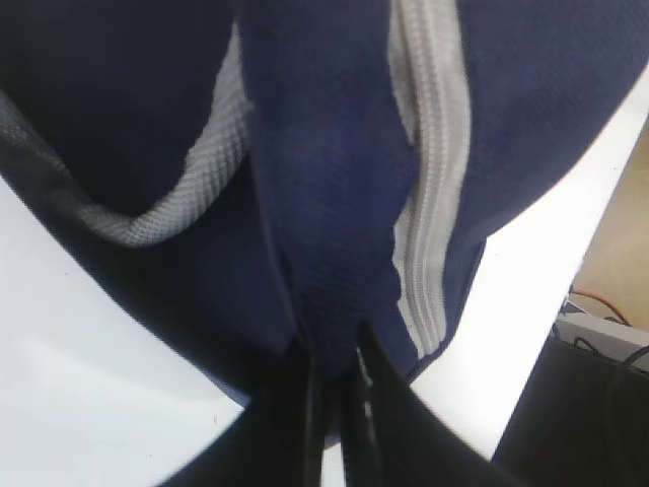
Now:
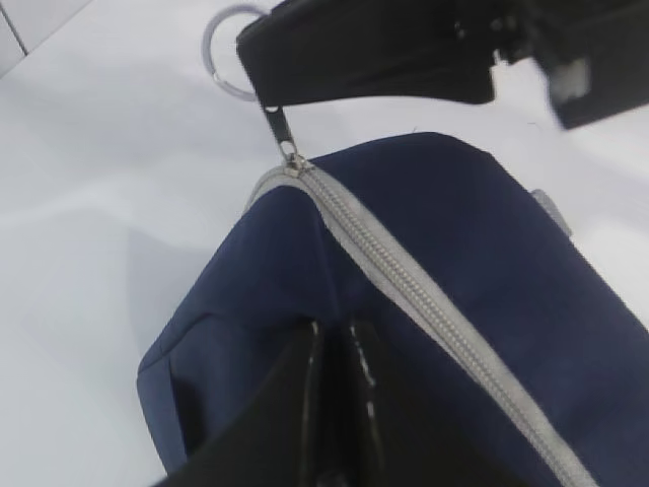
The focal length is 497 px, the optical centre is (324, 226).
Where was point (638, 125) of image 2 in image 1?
out of view
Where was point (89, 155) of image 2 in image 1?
out of view
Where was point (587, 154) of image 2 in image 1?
out of view
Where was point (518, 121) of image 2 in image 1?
out of view
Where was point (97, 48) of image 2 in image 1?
out of view
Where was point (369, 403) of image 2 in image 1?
on the gripper
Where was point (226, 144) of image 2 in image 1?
out of view
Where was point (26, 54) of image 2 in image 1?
out of view
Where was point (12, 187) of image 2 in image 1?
out of view
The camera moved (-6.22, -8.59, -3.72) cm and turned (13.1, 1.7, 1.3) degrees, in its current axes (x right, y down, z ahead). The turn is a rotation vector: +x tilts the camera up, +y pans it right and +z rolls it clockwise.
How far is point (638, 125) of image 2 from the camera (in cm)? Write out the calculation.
In image 1: out of view, so can't triangulate
Depth ≈ 50.3 cm
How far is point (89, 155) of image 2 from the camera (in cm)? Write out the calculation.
In image 1: out of view, so can't triangulate
Depth ≈ 40.6 cm
